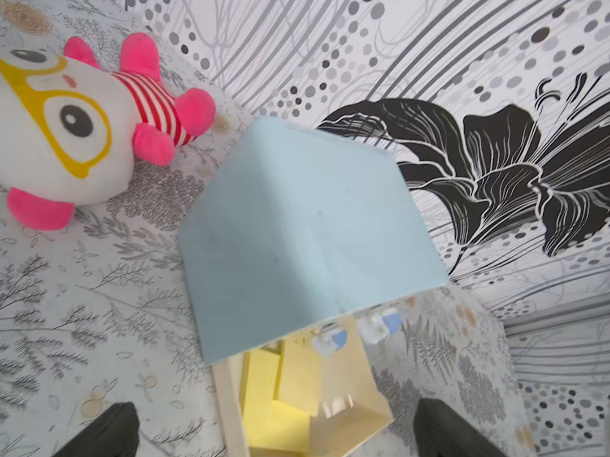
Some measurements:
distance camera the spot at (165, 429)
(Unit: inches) 8.8 inches
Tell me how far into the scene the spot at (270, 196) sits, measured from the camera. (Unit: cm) 19.3 centimetres
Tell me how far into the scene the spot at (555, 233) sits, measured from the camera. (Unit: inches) 23.7 inches
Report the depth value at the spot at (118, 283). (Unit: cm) 24.5 centimetres
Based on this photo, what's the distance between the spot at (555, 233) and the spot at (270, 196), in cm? 62.0 centimetres
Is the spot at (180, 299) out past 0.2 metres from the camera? yes
